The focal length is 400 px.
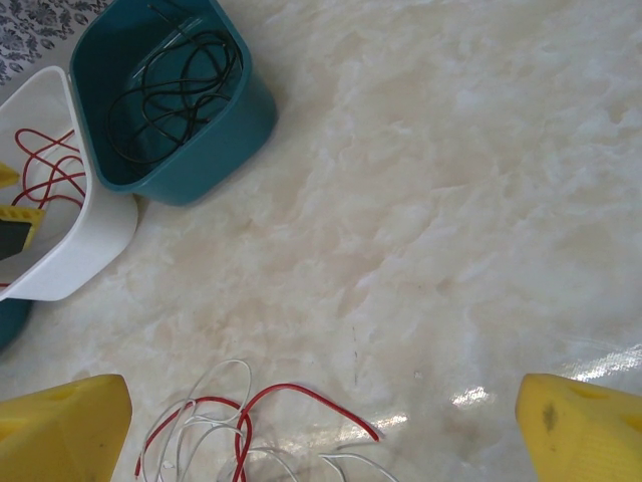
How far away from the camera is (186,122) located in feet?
1.30

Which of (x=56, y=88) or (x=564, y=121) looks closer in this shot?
(x=564, y=121)

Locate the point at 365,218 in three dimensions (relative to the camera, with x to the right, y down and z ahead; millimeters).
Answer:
(32, -20, 289)

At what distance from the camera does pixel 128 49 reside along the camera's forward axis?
0.44 m

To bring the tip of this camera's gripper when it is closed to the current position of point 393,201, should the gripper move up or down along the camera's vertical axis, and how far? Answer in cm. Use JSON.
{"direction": "up", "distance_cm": 6.7}

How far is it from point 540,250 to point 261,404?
0.688 feet

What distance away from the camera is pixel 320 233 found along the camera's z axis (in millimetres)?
300

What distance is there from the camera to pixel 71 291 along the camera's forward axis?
1.253 feet

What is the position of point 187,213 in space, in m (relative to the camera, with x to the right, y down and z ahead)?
(-0.124, -0.029, 0.364)

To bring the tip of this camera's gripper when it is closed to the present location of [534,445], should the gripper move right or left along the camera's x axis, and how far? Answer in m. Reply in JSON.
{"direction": "right", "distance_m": 0.048}

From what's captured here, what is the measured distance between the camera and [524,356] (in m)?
0.22

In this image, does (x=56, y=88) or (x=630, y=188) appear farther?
(x=56, y=88)

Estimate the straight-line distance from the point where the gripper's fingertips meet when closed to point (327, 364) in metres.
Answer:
0.18

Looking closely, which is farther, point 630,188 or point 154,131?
point 154,131

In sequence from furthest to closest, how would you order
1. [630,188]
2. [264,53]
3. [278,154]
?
[264,53] > [278,154] > [630,188]

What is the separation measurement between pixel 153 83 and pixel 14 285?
0.25 meters

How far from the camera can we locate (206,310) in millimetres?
323

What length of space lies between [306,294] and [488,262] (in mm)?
126

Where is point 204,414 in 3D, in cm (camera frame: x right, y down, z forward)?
(-8.8, 12.7, 29.5)

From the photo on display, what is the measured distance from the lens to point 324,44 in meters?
0.36

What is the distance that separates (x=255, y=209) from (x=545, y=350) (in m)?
0.23

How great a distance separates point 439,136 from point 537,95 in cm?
6.7

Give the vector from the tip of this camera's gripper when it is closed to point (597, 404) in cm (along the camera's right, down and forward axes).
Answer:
(5.2, -0.5, -1.9)

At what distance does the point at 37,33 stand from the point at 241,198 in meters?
0.38

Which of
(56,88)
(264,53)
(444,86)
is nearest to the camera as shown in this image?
(444,86)

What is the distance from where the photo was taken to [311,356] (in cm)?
27.4

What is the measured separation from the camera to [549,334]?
0.22 metres
